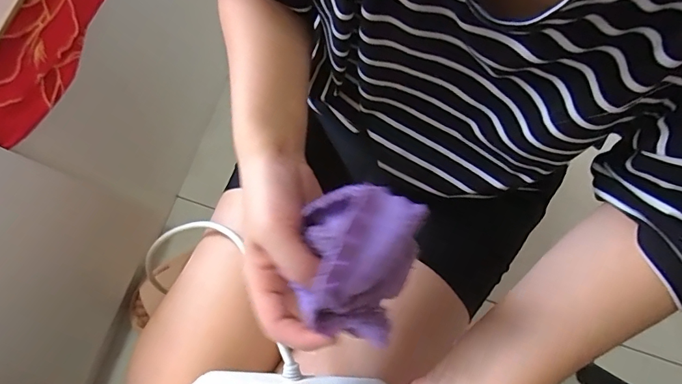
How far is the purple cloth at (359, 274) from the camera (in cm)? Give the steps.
Edge pixels: (372, 184), (333, 336)
Physical size ≈ 9.4 cm
Size in pixels = √((372 − 333)² + (336 − 184)²) = 157 px
Focal length ≈ 430 px
Distance = focal length × physical size / size in pixels = 430 × 9.4 / 157 = 25.7 cm
